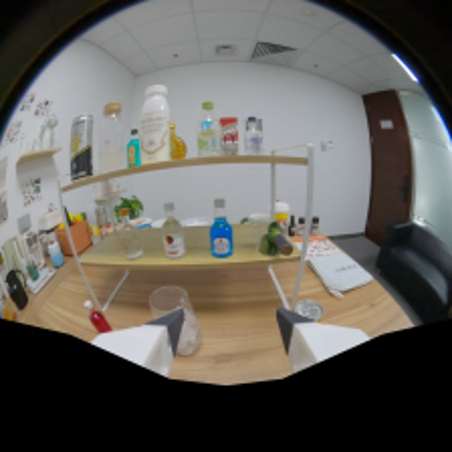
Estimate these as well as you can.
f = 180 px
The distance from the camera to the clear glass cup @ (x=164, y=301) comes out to 27 cm.
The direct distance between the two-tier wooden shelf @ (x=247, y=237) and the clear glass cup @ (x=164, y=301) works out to 22 cm.
